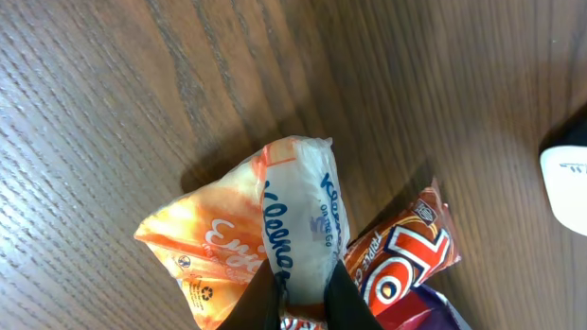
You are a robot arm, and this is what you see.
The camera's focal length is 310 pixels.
Q1. Depth to the orange-and-white packet located at (297, 215), please. Reply in plain English.
A1. The orange-and-white packet located at (297, 215) appears at a camera distance of 0.074 m.

Q2. What's farther from the viewpoint: the spot at (524, 178) or the spot at (366, 37)? Reply in plain English.
A2. Looking at the spot at (524, 178) and the spot at (366, 37), the one further back is the spot at (524, 178).

Q3. Is it the case that the spot at (124, 321) is closer to the camera than the spot at (5, 274)? True or false?
A3. False

Q4. How far does the camera sit from the spot at (498, 27)? Reply in plain English.
A4. The camera's distance to the spot at (498, 27) comes out to 0.162 m.

Q5. Is the spot at (558, 46) at a shallower depth than the spot at (498, 303)? True or false?
A5. True

Q6. How far is the spot at (498, 303) to the orange-and-white packet located at (297, 215)? Reply in plain English.
A6. Measured point to point, the spot at (498, 303) and the orange-and-white packet located at (297, 215) are 0.253 m apart.

